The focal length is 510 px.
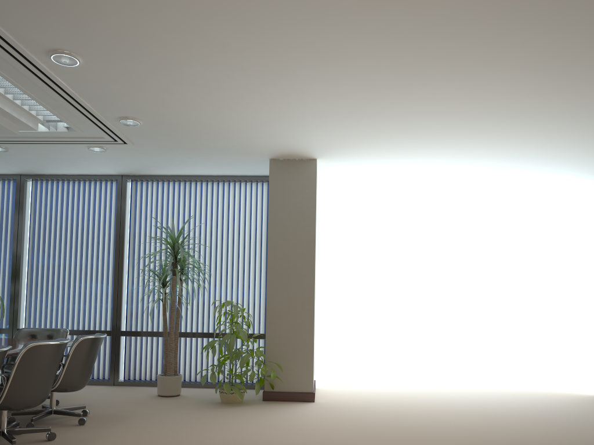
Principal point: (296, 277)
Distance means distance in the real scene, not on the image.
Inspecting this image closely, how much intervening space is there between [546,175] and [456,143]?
208 centimetres

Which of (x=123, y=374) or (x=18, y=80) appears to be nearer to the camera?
(x=18, y=80)

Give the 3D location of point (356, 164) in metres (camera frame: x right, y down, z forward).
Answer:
(0.78, -1.47, 6.70)

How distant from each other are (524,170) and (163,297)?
16.4 feet

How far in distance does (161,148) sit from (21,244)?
2936 millimetres

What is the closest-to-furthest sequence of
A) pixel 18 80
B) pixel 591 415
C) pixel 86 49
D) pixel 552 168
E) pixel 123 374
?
pixel 86 49
pixel 18 80
pixel 591 415
pixel 552 168
pixel 123 374

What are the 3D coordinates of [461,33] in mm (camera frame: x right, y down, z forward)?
(1122, -1659, 3489)

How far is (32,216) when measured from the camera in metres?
7.58

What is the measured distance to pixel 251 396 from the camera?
6.64 metres

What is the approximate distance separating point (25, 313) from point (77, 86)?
4.34 metres

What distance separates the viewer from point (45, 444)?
418 cm

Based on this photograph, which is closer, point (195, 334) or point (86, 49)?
point (86, 49)

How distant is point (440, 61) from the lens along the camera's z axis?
153 inches

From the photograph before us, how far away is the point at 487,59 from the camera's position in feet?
12.6

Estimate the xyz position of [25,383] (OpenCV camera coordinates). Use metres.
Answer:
(-2.09, 0.82, 3.94)

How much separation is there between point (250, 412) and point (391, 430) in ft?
5.17

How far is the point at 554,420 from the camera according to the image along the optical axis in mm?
5477

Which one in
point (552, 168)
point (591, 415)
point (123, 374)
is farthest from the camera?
point (123, 374)

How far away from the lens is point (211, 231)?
7496 mm

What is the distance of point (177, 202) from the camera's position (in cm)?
748

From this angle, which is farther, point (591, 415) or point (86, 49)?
point (591, 415)

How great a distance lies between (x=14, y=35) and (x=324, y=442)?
3.93 m

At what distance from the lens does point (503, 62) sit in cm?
388
